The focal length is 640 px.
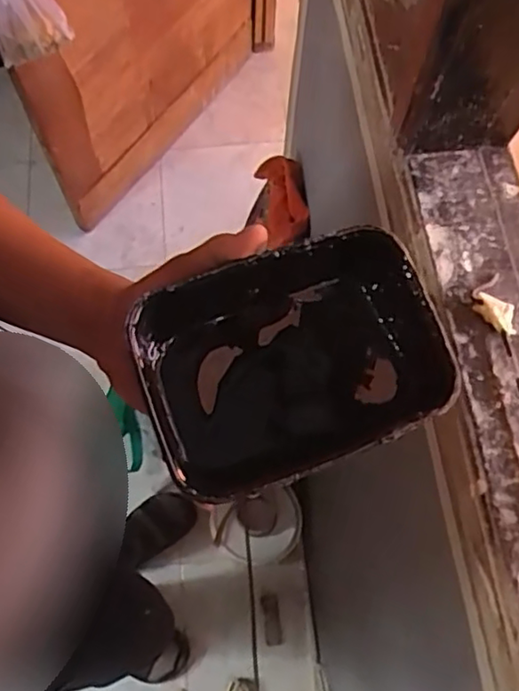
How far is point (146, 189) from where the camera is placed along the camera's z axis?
1853 millimetres

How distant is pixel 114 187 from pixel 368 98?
1283 mm

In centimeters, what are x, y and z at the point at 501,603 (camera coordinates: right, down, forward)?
(15.6, 16.6, 42.8)

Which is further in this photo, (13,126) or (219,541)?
(13,126)

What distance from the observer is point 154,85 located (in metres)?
1.60

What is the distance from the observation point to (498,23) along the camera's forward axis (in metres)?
0.41

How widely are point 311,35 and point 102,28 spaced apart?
0.65m

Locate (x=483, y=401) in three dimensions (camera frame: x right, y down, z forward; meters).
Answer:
(0.159, 0.040, 0.463)

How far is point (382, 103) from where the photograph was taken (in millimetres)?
569

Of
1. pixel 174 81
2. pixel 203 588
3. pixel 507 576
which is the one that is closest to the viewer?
pixel 507 576

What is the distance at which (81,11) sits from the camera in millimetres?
1247

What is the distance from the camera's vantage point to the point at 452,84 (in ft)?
1.52

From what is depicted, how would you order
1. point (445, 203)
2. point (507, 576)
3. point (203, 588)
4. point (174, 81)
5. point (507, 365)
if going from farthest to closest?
point (174, 81) → point (203, 588) → point (445, 203) → point (507, 365) → point (507, 576)

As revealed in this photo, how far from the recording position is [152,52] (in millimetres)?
1506

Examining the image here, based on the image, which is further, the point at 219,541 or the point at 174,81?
the point at 174,81

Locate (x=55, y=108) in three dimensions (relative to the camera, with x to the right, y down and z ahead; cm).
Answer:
(-44.7, -52.0, 135.6)

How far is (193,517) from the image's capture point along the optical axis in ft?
4.93

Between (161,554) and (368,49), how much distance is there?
121.9 cm

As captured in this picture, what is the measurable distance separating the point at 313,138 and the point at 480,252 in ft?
1.93

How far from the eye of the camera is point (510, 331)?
47.8 centimetres

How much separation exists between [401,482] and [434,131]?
0.98 meters

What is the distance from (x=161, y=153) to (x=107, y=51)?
0.49 meters

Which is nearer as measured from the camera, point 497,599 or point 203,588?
point 497,599
